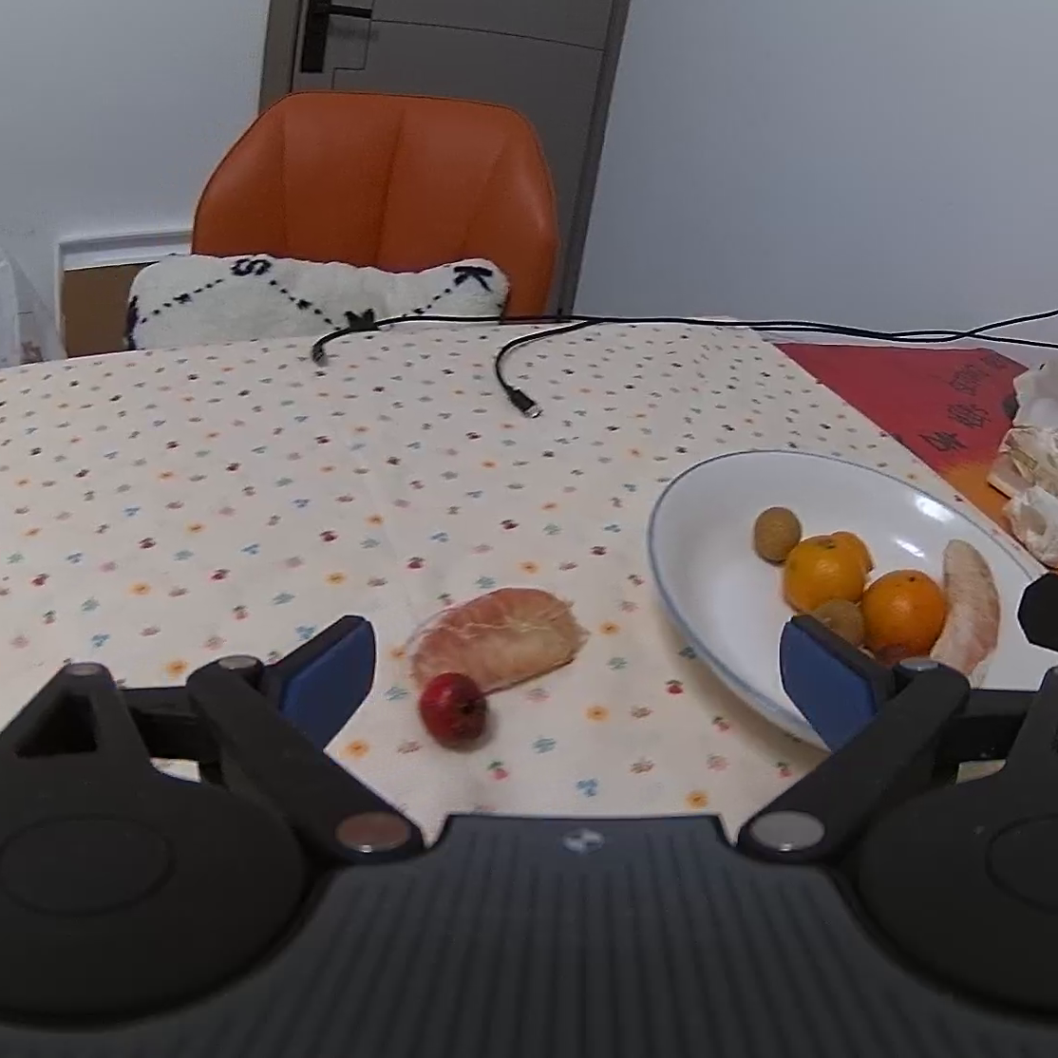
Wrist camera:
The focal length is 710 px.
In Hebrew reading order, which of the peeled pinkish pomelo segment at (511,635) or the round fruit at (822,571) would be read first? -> the round fruit
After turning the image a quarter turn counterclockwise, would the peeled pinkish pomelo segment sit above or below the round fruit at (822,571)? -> below
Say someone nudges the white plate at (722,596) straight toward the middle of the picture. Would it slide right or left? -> left
